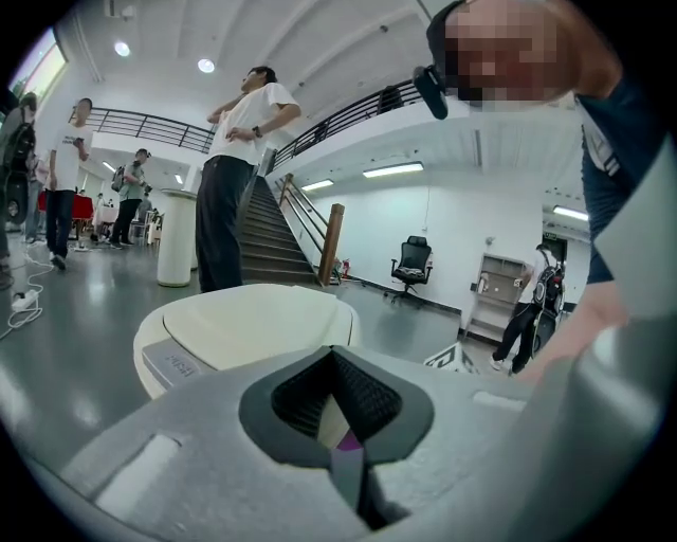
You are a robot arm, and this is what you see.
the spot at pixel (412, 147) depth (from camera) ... 83.5 inches
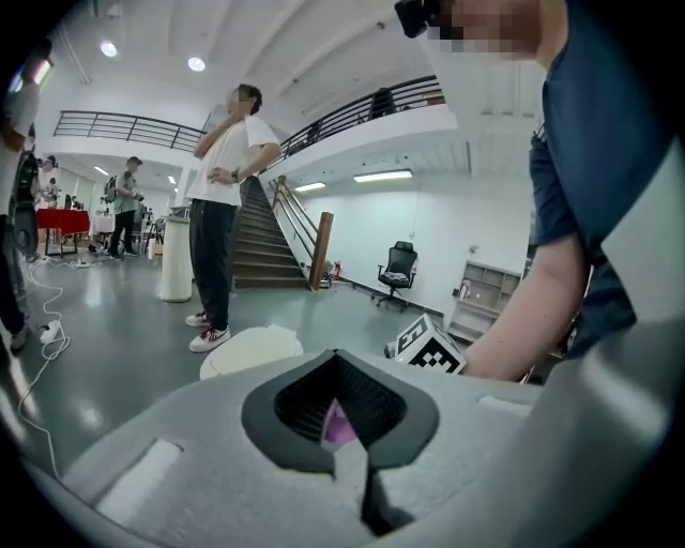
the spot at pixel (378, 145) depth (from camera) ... 75.0 inches
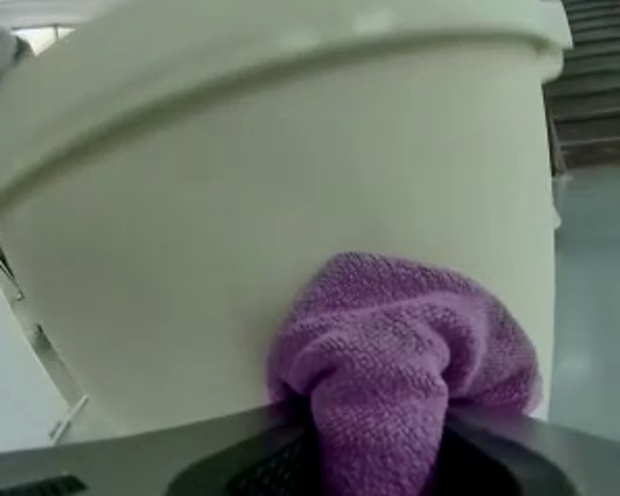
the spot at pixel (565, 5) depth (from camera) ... 78.4 inches
